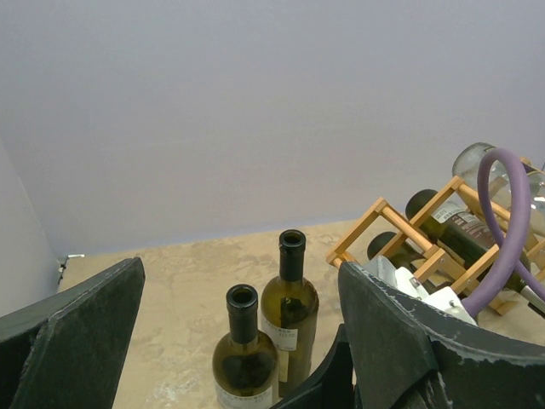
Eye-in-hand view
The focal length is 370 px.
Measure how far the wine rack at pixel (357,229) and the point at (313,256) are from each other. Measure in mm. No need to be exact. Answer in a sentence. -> The actual distance between the wine rack at pixel (357,229) and the point at (313,256) is close to 254 millimeters.
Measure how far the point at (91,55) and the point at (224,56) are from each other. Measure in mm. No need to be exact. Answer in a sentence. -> The actual distance between the point at (91,55) and the point at (224,56) is close to 220 millimeters.
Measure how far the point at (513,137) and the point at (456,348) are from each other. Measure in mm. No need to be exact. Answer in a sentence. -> The actual distance between the point at (513,137) and the point at (456,348) is close to 986 millimeters.
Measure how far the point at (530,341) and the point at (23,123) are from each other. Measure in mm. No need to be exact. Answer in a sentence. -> The actual distance between the point at (530,341) and the point at (23,123) is close to 956 millimeters.
